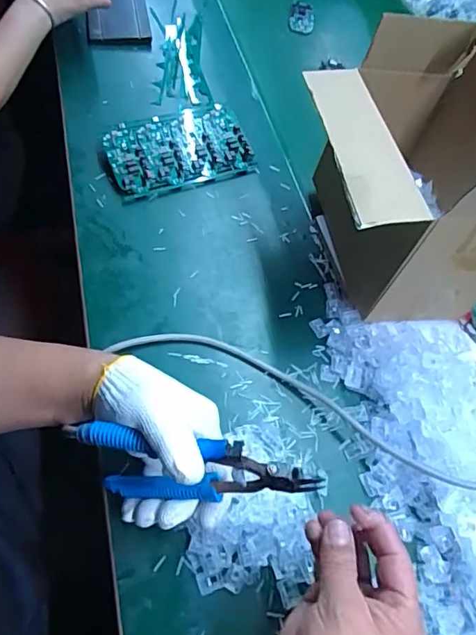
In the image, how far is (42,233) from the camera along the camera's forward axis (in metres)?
0.883

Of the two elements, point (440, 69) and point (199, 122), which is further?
point (199, 122)

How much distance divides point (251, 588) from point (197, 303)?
27.2 cm

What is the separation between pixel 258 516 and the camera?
465 millimetres

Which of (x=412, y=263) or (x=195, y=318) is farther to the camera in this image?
(x=195, y=318)

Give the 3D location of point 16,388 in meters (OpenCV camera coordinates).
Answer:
(-0.195, 0.060, 0.455)

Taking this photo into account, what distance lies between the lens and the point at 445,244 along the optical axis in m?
0.482

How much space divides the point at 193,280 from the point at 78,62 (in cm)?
37.3

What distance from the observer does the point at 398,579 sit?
38.4 centimetres

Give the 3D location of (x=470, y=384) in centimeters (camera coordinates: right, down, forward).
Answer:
(22.7, 6.3, 54.2)

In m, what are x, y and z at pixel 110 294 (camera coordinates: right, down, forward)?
(-0.141, -0.026, 0.563)

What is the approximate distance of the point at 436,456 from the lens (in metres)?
0.509

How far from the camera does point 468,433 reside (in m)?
0.511

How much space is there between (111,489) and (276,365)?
0.675 feet

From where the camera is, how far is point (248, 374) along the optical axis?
0.550 metres

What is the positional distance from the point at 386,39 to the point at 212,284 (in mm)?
320

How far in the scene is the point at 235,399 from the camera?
0.536m

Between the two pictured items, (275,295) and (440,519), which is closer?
(440,519)

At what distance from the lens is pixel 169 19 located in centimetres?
80.3

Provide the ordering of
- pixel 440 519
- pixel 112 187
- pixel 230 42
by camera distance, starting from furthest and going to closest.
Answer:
pixel 230 42 > pixel 112 187 > pixel 440 519

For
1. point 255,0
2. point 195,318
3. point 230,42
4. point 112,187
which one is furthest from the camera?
point 255,0

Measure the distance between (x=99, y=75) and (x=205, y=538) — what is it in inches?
23.92

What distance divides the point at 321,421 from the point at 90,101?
1.676 ft
